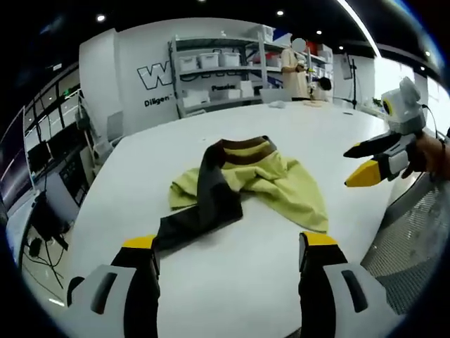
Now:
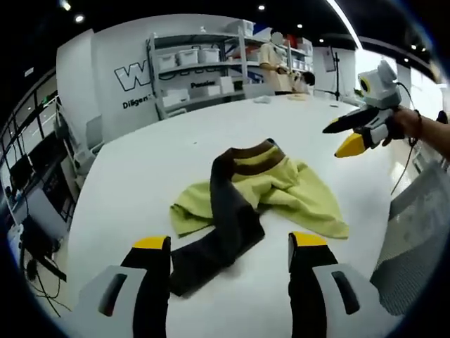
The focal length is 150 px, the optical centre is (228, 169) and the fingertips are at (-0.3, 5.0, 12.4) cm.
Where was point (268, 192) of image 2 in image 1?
[252, 180]
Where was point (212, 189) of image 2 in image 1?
[201, 172]
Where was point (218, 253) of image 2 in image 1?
[196, 222]
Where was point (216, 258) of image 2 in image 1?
[195, 227]
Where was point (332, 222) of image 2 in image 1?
[310, 213]
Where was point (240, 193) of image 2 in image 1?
[223, 177]
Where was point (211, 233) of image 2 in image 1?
[195, 206]
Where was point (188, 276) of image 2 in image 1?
[169, 239]
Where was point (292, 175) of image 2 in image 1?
[279, 168]
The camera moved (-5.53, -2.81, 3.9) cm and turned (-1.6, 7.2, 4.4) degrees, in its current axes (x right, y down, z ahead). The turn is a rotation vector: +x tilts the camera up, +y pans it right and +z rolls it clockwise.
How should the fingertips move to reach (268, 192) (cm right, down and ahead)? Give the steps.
In image 1: (252, 180)
Lens distortion: small
Corrected for the turn = (252, 180) rotated by (1.6, -7.2, -4.4) degrees = (234, 175)
Shift in x = 234 − 268 = -34 px
Pixels from centre = 234 − 228 = 6 px
Depth = (focal length × move right − pixels from centre × move ahead) / shift = (150 × (-5.53) − 6 × 3.9) / (-34) = (-829.5 − 23.4) / (-34) = -852.9 / (-34) = 25.1 cm
Right of the camera ≈ 6.9 cm
Down from the camera ≈ 4.1 cm
Offset = (right, down, depth) − fingertips = (6.9, 4.1, 25.1) − (-0.3, 5.0, 12.4) = (7.2, -0.9, 12.7) cm
Would the fingertips close on that exact spot? no
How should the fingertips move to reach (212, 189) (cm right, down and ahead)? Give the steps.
In image 1: (201, 172)
Lens distortion: small
Corrected for the turn = (201, 172) rotated by (1.6, -7.2, -4.4) degrees = (181, 171)
Shift in x = 181 − 212 = -31 px
Pixels from centre = 181 − 228 = -47 px
Depth = (focal length × move right − pixels from centre × move ahead) / shift = (150 × (-5.53) − (-47) × 3.9) / (-31) = (-829.5 − (-183.3)) / (-31) = -646.2 / (-31) = 20.8 cm
Right of the camera = (x − centre x) × depth / focal length = (212 − 228) × 20.8 / 150 = -2.2 cm
Down from the camera = (y − centre y) × depth / focal length = (189 − 169) × 20.8 / 150 = 2.8 cm
Offset = (right, down, depth) − fingertips = (-2.2, 2.8, 20.8) − (-0.3, 5.0, 12.4) = (-1.9, -2.2, 8.4) cm
Would the fingertips close on that exact spot? no
